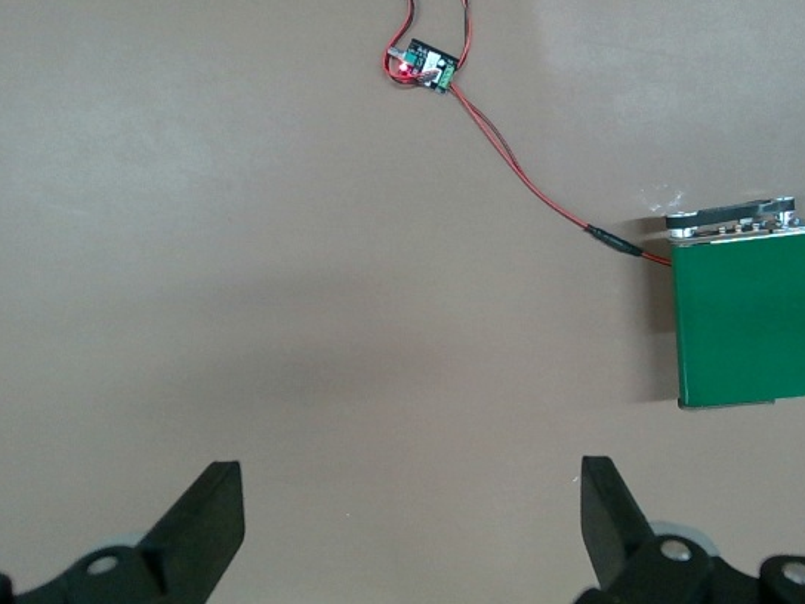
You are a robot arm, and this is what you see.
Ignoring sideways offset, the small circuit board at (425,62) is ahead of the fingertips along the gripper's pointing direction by 39 cm.
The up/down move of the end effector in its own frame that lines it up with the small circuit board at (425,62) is 21 cm up.
